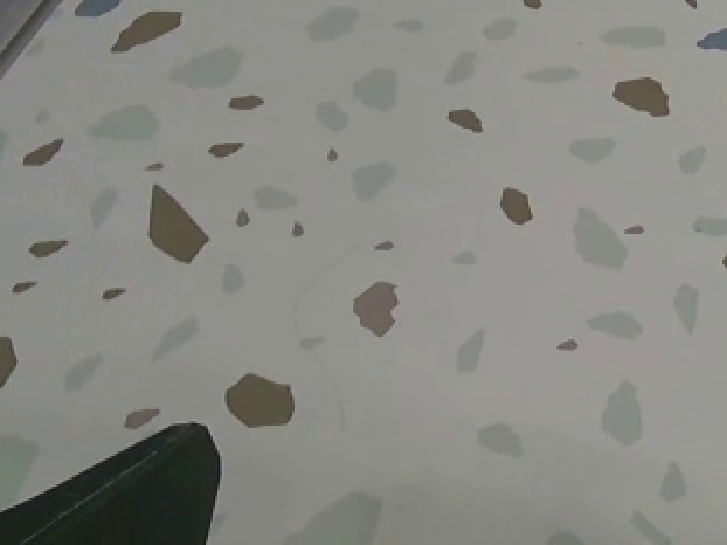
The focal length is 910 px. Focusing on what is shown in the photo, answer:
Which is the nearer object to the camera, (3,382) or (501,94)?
(3,382)

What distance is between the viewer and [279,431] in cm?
23.1

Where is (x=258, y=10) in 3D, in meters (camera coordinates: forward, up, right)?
(0.330, 0.091, -0.035)

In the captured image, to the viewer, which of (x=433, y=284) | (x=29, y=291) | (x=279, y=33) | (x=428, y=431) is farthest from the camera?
(x=279, y=33)

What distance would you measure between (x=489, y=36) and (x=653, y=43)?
5.4 cm

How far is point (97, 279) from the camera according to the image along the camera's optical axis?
0.271m

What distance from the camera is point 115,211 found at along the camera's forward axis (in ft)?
0.936

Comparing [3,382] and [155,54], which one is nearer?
[3,382]

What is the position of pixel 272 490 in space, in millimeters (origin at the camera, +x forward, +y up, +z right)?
(222, -52, -21)

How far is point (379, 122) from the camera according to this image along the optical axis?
0.944 ft

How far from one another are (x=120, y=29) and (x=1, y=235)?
0.090 m

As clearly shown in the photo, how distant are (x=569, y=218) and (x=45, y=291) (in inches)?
5.81

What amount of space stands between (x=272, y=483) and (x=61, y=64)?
17.9 cm

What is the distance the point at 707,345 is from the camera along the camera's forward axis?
0.221 m

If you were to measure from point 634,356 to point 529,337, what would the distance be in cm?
2.8

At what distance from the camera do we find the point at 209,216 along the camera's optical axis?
27.7 centimetres

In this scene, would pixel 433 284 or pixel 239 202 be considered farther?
pixel 239 202

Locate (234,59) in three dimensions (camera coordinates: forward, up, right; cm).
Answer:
(31.6, 7.0, -4.1)

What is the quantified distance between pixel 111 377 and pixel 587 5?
0.191 metres

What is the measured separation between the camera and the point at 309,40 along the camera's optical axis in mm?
316

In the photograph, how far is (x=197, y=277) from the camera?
0.265 metres

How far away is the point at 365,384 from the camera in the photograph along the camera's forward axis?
0.234 meters

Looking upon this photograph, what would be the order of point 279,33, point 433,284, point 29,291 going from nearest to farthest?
point 433,284, point 29,291, point 279,33
